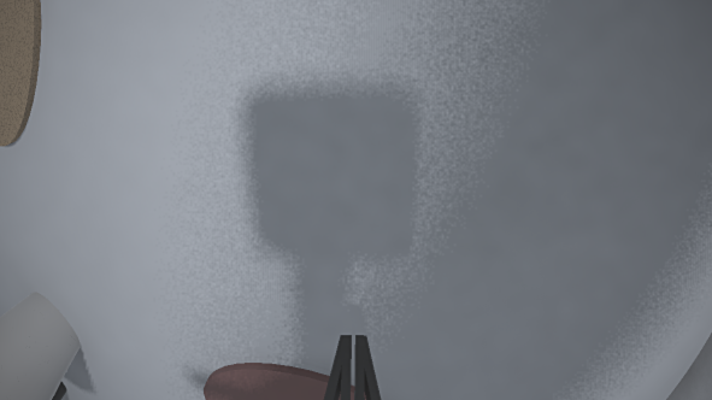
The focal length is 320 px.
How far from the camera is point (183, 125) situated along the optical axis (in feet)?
0.275

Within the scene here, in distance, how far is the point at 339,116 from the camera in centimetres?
8.1

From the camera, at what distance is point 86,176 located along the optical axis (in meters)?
0.093

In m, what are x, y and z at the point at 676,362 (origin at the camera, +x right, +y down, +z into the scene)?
(0.248, 0.125, 0.130)

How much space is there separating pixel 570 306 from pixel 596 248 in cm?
2.8

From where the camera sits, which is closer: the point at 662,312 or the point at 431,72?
the point at 431,72

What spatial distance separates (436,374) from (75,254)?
0.590ft

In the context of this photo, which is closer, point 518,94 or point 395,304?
point 518,94

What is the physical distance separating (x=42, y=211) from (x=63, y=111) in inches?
2.39

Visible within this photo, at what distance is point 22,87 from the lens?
0.241ft

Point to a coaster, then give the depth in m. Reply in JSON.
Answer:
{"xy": [269, 393], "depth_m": 0.130}

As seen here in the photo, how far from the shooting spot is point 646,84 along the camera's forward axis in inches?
2.67

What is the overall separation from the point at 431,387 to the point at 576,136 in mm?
121

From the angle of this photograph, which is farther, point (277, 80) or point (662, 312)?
point (662, 312)

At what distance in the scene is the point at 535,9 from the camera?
6.5 centimetres

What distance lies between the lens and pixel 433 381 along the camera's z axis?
12.5 centimetres

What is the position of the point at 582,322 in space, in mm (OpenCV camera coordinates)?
(100, 54, 108)

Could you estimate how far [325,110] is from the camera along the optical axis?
8.0cm
